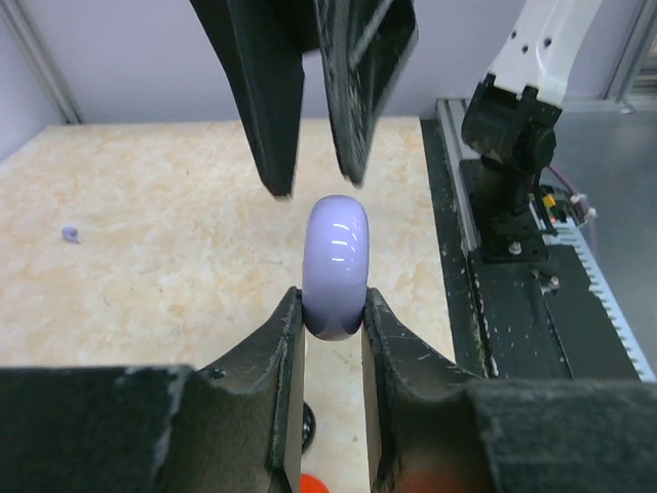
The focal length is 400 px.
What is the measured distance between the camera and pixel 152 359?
1.226 ft

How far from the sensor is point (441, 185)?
0.565 m

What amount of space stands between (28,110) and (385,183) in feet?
2.216

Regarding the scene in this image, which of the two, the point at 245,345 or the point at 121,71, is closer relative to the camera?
the point at 245,345

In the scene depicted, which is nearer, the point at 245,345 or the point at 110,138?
the point at 245,345

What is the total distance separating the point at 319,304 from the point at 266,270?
339 millimetres

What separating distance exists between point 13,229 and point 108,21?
39.5 centimetres

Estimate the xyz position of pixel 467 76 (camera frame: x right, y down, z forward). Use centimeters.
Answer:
(23.4, -29.8, 69.7)

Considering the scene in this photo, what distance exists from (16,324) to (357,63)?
46.5cm

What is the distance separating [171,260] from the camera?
0.471m

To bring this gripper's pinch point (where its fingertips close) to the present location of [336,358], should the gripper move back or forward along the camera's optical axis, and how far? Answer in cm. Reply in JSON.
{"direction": "forward", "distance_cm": 21.4}

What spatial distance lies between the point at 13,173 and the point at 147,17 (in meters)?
0.337

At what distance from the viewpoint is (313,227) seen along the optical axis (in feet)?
0.406

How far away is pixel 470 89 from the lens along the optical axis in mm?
711

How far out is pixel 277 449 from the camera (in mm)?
78

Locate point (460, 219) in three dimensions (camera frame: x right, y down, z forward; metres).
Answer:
(0.156, -0.034, 0.495)

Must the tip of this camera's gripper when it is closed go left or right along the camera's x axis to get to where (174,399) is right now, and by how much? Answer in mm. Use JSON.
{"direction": "left", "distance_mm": 16}

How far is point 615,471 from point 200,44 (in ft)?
2.622

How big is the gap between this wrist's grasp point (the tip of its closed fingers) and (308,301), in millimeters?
31

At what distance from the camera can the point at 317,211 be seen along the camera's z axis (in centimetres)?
12.7

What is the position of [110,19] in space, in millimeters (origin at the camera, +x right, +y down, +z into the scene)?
(-382, -390, 678)

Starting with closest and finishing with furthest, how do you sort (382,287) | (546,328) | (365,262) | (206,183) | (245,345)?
(245,345)
(365,262)
(546,328)
(382,287)
(206,183)

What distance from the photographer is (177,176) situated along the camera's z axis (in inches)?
23.83

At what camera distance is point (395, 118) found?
69.3cm

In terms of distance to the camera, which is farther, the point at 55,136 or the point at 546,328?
the point at 55,136

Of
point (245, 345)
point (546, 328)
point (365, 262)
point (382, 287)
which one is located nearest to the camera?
point (245, 345)

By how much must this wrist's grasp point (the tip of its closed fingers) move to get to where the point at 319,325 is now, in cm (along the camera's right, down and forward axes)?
(-0.5, 0.5, -2.7)
